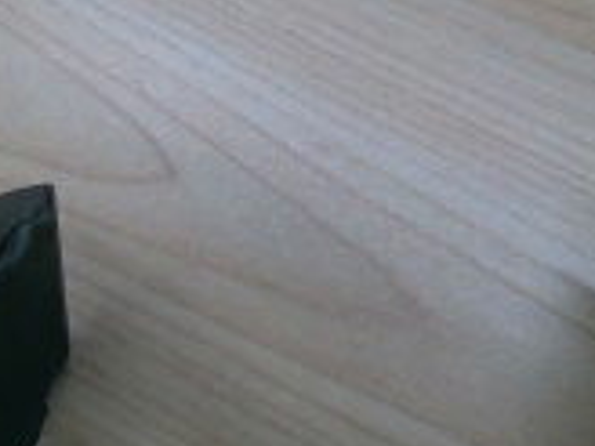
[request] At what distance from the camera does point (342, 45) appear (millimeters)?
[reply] Approximately 128 millimeters.
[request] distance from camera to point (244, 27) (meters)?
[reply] I'd estimate 0.129 meters.
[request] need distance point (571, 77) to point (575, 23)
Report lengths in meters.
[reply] About 0.012 meters, straight-line.
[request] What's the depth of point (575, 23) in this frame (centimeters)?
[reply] Roughly 13.1 centimeters.
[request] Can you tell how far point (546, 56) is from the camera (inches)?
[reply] 5.0 inches, roughly.
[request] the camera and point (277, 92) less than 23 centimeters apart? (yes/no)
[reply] Yes.
